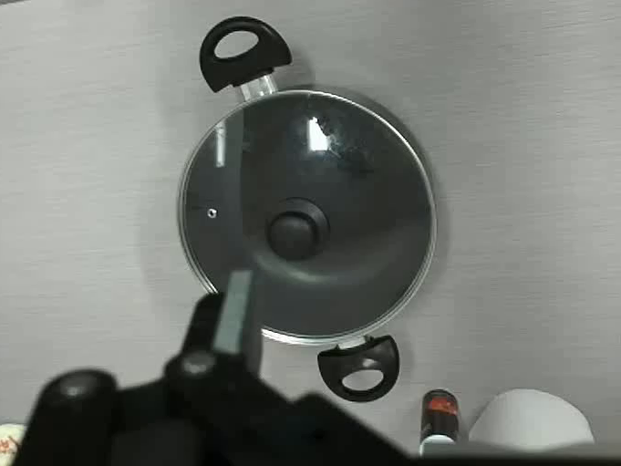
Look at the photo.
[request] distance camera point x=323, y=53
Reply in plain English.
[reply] From the lens, point x=323, y=53 is about 0.69 meters away.
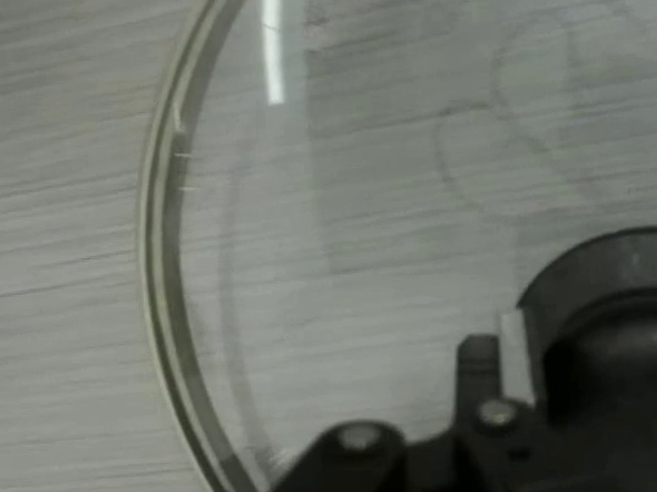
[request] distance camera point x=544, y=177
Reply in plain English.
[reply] From the lens, point x=544, y=177 is about 0.22 meters away.
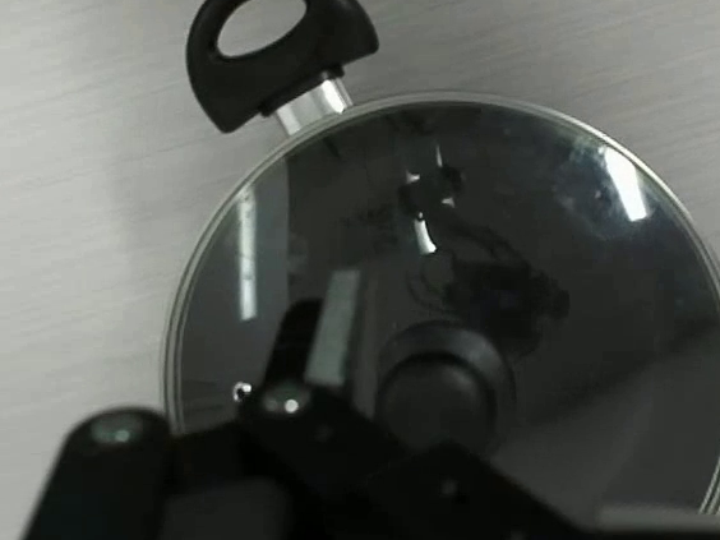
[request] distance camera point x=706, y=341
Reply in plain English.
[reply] From the lens, point x=706, y=341 is about 0.38 meters away.
